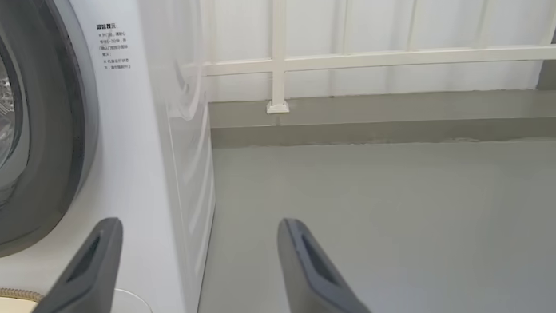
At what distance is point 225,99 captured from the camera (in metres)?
1.305

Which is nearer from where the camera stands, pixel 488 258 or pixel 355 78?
pixel 488 258

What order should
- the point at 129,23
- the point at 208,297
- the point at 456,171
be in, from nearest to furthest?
1. the point at 129,23
2. the point at 208,297
3. the point at 456,171

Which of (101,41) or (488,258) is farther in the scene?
(488,258)

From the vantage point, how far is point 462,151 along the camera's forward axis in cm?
124.5

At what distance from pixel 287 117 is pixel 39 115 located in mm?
953

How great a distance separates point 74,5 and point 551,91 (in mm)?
1515

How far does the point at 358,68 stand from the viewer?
1341mm

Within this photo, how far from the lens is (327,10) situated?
1198 mm

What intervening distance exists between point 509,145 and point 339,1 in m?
0.632

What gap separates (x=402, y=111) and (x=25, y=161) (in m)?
1.153

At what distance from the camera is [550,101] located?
1373mm

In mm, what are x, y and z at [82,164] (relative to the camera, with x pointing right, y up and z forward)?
(-209, -9, 391)

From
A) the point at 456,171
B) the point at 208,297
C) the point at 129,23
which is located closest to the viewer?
the point at 129,23

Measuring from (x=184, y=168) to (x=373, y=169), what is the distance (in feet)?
2.366

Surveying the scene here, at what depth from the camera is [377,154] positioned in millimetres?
1233

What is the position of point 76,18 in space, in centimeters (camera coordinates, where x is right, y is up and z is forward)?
(-19.7, 13.8, 35.7)

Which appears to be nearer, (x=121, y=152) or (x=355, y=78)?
(x=121, y=152)

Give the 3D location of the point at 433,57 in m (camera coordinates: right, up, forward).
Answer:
(0.436, 0.287, 1.258)

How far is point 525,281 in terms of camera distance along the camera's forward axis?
775mm

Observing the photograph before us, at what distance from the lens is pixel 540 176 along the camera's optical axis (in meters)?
1.112

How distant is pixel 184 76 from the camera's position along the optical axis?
543 mm

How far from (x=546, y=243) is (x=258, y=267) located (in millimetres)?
558
